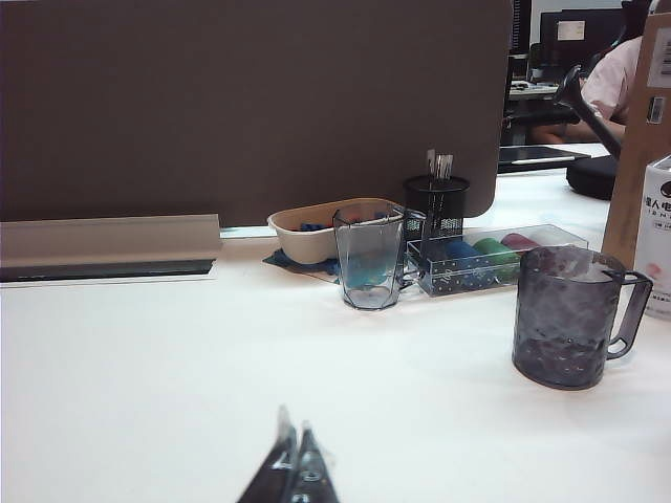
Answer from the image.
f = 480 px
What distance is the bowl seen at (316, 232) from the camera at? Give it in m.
0.583
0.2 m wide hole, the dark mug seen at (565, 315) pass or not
yes
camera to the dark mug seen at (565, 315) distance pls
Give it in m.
0.369
